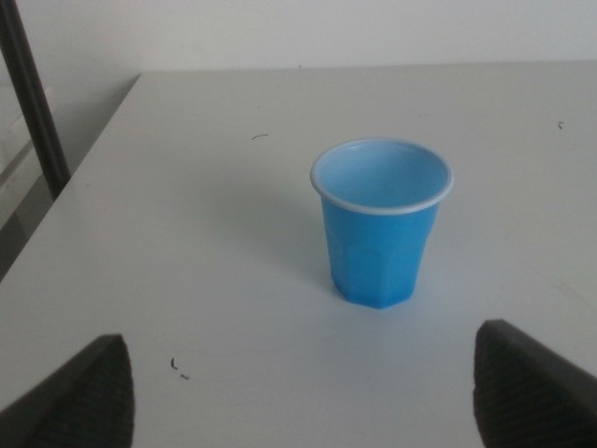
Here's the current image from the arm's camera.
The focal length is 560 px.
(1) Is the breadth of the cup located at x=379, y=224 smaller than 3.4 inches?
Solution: yes
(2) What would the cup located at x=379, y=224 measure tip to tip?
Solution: Somewhere around 3.7 inches.
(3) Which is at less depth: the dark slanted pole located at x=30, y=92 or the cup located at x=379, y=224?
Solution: The cup, it seems.
